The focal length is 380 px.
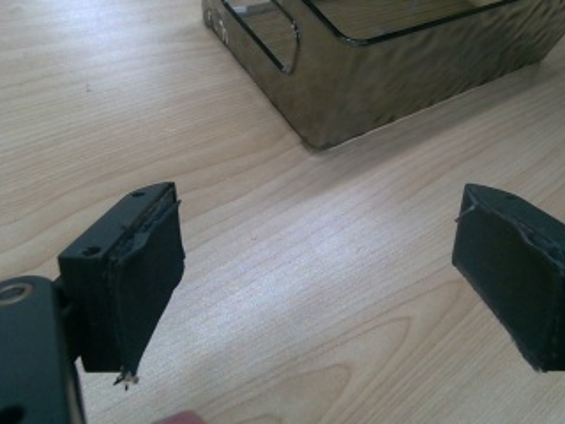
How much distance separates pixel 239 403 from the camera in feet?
0.506

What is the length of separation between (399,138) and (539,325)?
0.188 metres

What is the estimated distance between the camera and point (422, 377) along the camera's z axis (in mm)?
170

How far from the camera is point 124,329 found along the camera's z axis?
76 millimetres

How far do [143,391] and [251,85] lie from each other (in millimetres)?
186

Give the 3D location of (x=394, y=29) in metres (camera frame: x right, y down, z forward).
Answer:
(0.093, -0.152, 0.314)

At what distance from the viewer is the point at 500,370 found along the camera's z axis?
176mm

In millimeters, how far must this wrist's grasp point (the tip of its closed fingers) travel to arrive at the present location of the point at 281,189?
105

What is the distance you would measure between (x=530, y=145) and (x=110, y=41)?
11.66 inches

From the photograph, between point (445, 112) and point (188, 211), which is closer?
point (188, 211)

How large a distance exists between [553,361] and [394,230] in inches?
5.39

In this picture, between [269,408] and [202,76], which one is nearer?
[269,408]

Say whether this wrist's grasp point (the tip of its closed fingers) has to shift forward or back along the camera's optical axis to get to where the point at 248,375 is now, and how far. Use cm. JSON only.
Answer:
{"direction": "forward", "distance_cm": 5.3}

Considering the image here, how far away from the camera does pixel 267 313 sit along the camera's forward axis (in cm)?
17.5

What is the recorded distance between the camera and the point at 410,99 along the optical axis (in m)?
0.241

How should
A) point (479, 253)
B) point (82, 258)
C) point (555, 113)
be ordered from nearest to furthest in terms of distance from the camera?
1. point (82, 258)
2. point (479, 253)
3. point (555, 113)

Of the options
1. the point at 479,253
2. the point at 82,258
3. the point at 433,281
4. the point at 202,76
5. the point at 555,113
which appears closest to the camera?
the point at 82,258

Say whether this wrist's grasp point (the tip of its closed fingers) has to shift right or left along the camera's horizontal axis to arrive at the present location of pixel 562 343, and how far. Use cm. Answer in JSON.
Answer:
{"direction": "right", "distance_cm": 4.6}

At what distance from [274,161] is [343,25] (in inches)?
6.11

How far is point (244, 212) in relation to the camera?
201mm

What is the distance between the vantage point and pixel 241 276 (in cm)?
18.3

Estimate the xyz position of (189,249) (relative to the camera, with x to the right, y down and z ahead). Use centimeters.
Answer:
(-4.4, 1.8, 18.6)

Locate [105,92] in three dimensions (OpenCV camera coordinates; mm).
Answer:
(-105, -71, 230)

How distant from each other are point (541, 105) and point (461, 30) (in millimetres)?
137

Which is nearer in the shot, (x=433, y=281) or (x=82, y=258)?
(x=82, y=258)

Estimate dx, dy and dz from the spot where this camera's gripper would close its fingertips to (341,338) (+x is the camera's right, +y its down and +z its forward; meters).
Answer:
(0.019, 0.062, 0.066)

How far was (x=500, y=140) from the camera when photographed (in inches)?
10.30
